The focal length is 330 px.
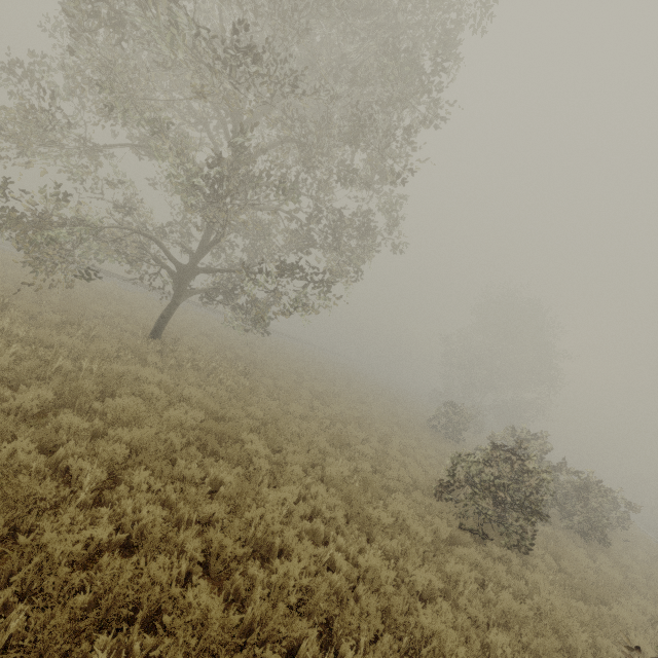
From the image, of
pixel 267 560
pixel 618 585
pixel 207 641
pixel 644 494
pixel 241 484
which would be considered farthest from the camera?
pixel 644 494

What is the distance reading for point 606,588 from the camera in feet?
31.3

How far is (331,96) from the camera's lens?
32.7ft

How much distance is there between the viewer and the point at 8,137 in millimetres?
10594

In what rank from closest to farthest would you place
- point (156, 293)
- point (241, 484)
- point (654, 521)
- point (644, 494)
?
point (241, 484), point (156, 293), point (654, 521), point (644, 494)

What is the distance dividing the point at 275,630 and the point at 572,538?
15620 mm

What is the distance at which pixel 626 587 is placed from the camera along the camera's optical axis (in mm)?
10328

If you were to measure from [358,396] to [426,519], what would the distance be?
49.8 feet

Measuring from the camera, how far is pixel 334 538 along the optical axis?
658 cm

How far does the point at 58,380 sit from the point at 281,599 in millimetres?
6571

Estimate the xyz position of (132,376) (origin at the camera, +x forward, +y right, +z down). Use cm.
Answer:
(927, -555, 135)

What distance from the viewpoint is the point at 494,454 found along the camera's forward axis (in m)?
9.99

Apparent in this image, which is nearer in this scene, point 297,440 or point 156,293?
point 297,440

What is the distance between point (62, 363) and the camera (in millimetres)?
7824

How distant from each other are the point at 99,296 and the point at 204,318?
10491 millimetres

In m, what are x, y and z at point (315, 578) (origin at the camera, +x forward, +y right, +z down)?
(5.15, -0.22, 3.90)

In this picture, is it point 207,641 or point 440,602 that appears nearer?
point 207,641

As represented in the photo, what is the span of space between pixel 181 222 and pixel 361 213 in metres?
9.13

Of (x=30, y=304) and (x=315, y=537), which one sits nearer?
(x=315, y=537)

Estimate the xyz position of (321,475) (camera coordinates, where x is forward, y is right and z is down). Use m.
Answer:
(9.08, -0.21, 4.04)

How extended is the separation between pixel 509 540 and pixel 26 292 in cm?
1887

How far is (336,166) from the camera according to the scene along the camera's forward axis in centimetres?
1345

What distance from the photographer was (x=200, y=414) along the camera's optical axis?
8.74 meters
